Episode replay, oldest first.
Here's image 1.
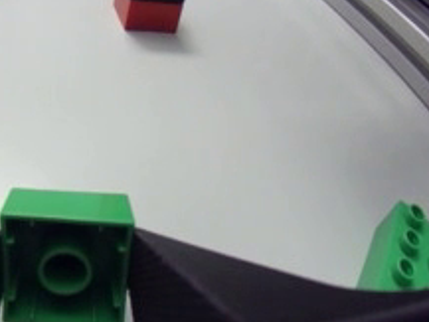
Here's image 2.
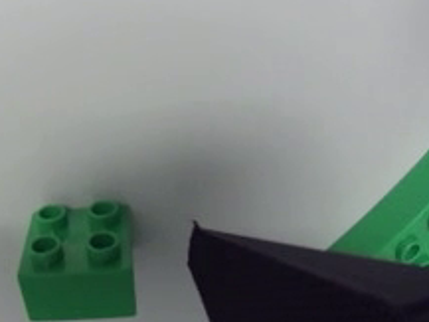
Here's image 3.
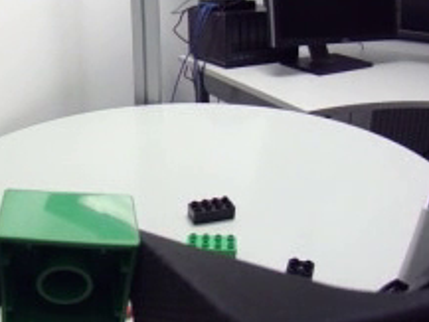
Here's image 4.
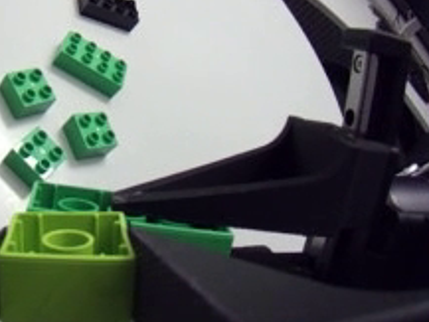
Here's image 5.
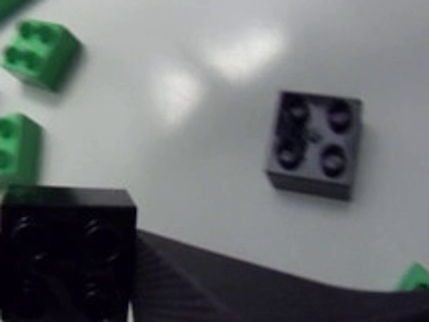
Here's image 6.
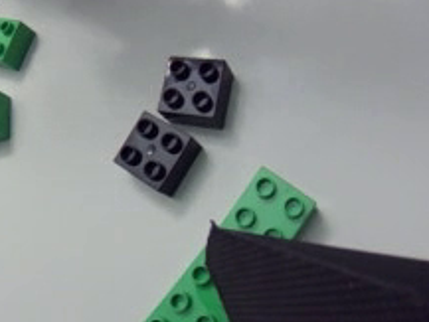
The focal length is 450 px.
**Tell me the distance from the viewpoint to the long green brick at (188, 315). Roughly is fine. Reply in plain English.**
The long green brick at (188, 315) sits about 8 inches away.

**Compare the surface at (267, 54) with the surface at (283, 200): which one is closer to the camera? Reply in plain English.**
The surface at (283, 200) is nearer the lens.

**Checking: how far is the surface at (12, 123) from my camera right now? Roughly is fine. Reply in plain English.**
Estimated at 11 inches.

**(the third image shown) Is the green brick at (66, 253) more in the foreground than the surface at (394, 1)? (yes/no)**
yes

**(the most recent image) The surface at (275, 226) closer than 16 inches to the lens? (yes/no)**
yes

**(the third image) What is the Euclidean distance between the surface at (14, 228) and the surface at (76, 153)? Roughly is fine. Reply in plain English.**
Around 31 inches, point to point.

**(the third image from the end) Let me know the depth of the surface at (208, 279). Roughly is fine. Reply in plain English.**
It's 3 inches away.

